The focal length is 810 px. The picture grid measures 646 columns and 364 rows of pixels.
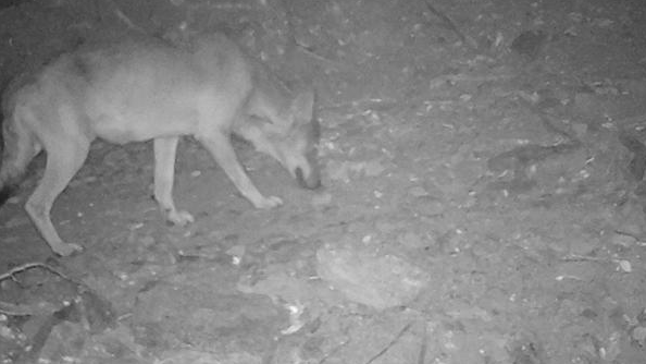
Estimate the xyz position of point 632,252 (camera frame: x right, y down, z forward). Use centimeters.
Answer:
(218, 50, 574)

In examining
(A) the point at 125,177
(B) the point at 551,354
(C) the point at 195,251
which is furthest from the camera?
(A) the point at 125,177

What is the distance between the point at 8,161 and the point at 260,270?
210cm

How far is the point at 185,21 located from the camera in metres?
8.80

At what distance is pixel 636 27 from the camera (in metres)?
8.52

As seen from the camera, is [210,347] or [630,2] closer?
[210,347]

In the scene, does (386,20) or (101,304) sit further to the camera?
(386,20)

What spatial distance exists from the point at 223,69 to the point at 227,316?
2.12 metres

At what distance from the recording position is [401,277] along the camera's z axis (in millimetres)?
5765

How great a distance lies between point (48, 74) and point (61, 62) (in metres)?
0.15

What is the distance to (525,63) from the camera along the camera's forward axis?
325 inches

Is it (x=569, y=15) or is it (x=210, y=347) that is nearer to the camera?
(x=210, y=347)

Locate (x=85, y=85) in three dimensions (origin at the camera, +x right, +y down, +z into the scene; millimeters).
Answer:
(-1839, -742, 6280)

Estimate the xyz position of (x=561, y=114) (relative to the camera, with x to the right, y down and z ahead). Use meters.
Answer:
(2.16, -0.60, 7.40)

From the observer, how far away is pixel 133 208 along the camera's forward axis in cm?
704

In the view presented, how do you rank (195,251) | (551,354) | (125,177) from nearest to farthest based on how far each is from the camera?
1. (551,354)
2. (195,251)
3. (125,177)

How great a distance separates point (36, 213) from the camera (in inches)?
250

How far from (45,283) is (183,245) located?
108cm

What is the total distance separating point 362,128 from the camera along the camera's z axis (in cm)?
771

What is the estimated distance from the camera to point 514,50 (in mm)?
8428

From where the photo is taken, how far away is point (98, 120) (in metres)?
6.38

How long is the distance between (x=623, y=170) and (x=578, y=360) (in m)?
2.02

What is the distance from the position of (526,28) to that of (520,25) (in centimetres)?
8
